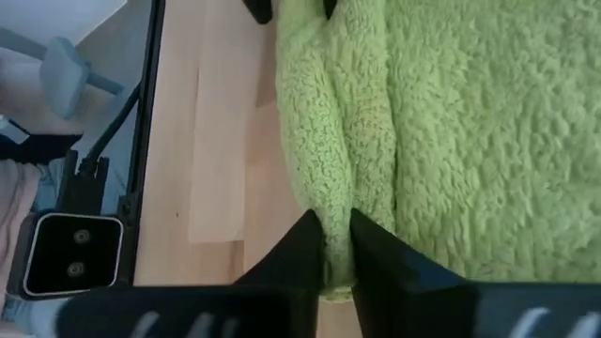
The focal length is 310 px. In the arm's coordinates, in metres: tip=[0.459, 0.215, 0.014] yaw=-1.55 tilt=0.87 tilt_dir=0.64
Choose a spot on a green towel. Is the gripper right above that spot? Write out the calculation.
Green towel: pixel (336, 203)
Spot straight below the gripper: (349, 226)
Gap right in the picture: about 0.007 m, ignoring height (the point only appears left of the landing spot because of the viewpoint)
Gap up in the picture: about 0.004 m
Picture right, in the arm's axes = (cos(yaw), sin(yaw)) = (cos(-1.55), sin(-1.55)) = (0.021, -1.000)
Picture up, in the arm's axes = (-sin(yaw), cos(yaw)) = (1.000, 0.021)
Move = gap right * picture right + gap up * picture up = 0.007 * (0.021, -1.000) + 0.004 * (1.000, 0.021) = (0.004, -0.007) m
Goal = tip + move = (0.459, 0.215) + (0.004, -0.007) = (0.463, 0.208) m
Distance to move = sqrt(0.004^2 + (-0.007)^2) = 0.008 m
Lined up (within 0.02 m)? 0.008 < 0.02, so yes
